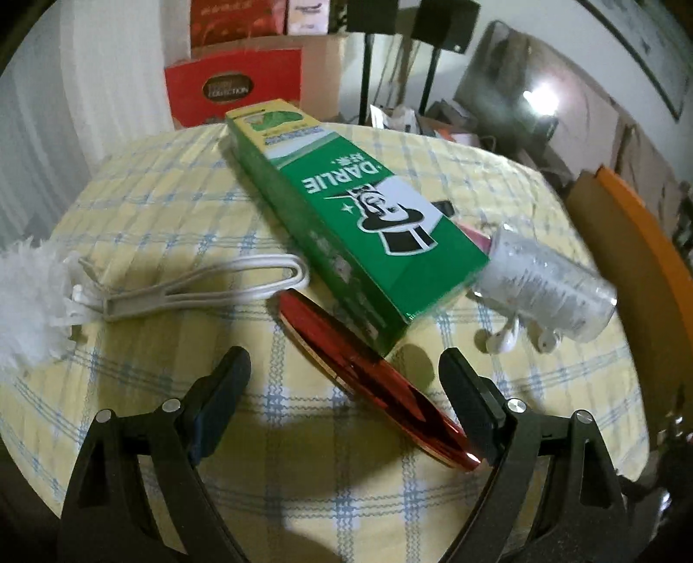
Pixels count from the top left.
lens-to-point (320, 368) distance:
11.8 cm
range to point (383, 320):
10.5 cm
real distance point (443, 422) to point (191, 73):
67.5 cm
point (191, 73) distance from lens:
37.1 cm
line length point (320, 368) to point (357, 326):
2.8 cm
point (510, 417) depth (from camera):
6.1 cm
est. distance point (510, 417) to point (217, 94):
65.9 cm
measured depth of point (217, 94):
42.9 cm
